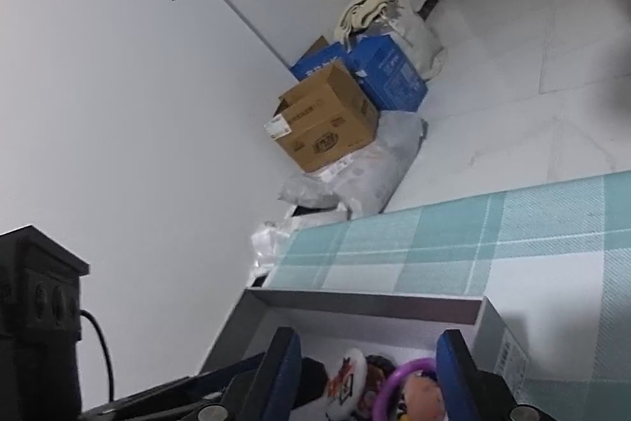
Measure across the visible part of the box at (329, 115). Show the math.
True size ≈ 28.8 cm
Edge pixels: (284, 150), (362, 91)
Size in pixels = √((362 - 284)² + (150 - 91)²) = 98 px
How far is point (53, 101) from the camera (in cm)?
70.3
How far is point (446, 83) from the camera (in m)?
1.353
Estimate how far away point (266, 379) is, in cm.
8.7
